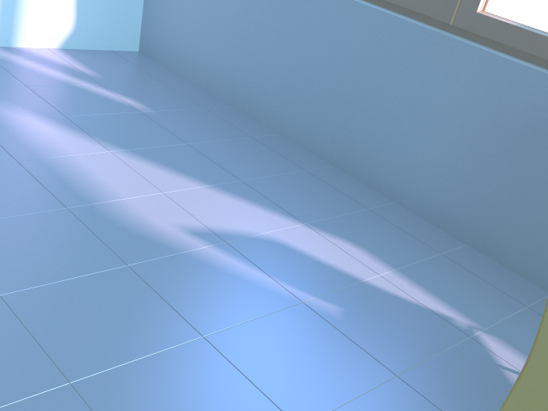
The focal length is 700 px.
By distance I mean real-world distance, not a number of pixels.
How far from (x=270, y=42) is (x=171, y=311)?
71.9 inches

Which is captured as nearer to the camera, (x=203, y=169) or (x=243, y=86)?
(x=203, y=169)

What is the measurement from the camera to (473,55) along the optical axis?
265 centimetres

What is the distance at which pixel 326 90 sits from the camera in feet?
10.3

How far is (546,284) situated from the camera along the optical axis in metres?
2.59

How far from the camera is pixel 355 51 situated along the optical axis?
3.01m

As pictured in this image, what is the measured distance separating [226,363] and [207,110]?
1.90m

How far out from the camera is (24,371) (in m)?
1.53

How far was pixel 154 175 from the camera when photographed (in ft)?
8.55

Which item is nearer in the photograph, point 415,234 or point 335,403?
point 335,403

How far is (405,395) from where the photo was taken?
1.83 metres

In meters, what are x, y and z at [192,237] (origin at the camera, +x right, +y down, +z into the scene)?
(-0.27, 0.10, 2.27)

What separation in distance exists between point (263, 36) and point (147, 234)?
1510 mm

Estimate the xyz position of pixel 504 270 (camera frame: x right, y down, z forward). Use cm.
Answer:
(85, 24, 266)

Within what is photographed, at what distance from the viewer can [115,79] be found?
349cm

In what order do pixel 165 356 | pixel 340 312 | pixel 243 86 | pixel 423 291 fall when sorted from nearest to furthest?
pixel 165 356, pixel 340 312, pixel 423 291, pixel 243 86

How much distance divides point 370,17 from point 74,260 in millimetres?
1658

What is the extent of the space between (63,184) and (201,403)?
1071 millimetres

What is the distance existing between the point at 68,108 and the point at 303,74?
107 centimetres

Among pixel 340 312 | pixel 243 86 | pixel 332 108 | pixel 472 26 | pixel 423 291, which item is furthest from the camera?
pixel 243 86

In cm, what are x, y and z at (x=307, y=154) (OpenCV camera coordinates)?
(15, -23, 323)

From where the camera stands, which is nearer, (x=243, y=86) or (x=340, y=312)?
(x=340, y=312)

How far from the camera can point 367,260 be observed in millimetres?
2447
